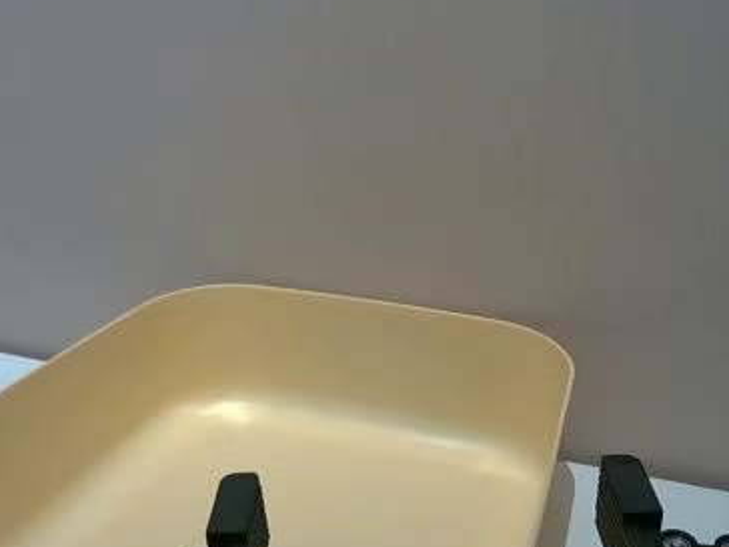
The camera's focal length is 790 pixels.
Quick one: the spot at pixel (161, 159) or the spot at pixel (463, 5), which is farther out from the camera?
the spot at pixel (161, 159)

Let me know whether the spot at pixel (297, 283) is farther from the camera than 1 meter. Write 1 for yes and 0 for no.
0

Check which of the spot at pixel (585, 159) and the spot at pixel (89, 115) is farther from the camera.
the spot at pixel (89, 115)

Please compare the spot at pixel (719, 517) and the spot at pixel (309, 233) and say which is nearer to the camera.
the spot at pixel (719, 517)

